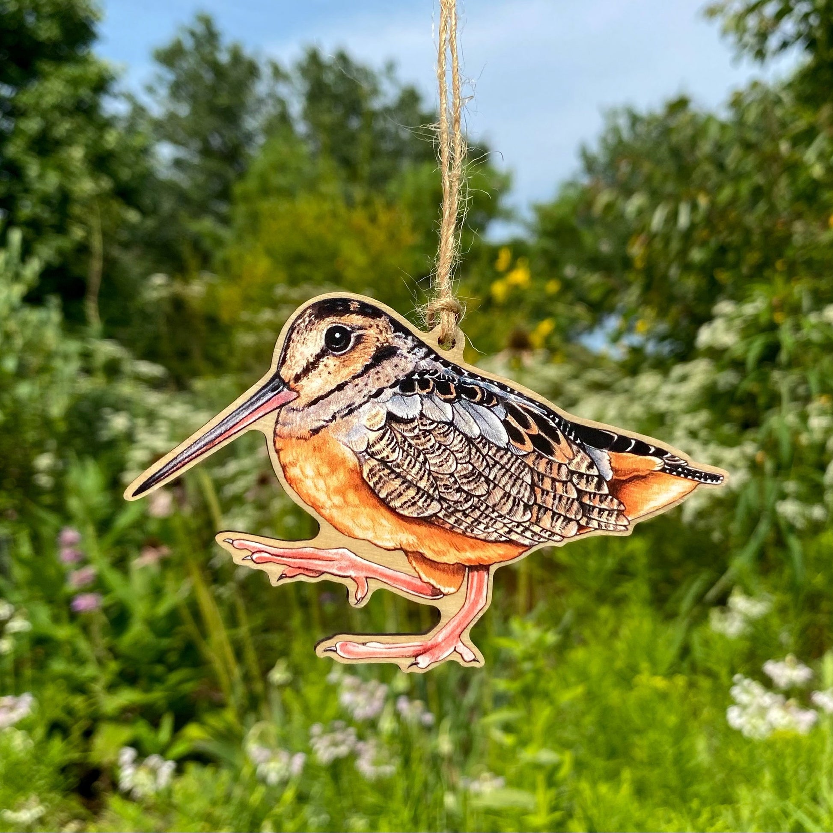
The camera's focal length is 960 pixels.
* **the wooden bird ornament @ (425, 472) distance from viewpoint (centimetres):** 15.3
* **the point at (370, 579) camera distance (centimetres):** 16.1
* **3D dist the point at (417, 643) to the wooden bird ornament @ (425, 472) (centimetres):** 3.0
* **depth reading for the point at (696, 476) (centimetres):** 15.5
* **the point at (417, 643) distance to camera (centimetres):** 16.0
